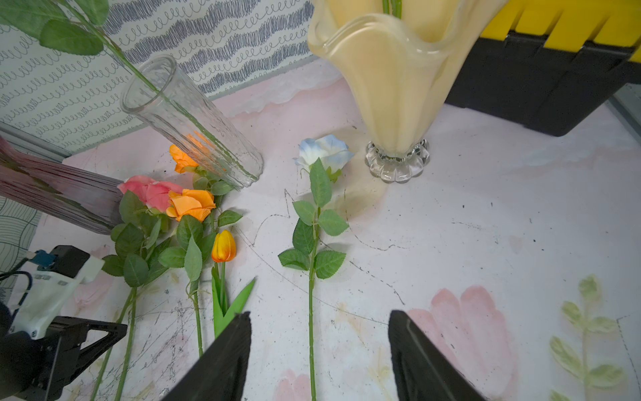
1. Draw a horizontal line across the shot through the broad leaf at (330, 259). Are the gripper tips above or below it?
Below.
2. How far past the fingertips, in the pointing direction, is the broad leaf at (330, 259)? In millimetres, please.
169 millimetres.
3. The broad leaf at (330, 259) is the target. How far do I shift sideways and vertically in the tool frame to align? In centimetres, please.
Right by 1.6 centimetres, down by 11.6 centimetres.
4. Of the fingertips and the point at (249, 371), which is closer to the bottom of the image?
The point at (249, 371).
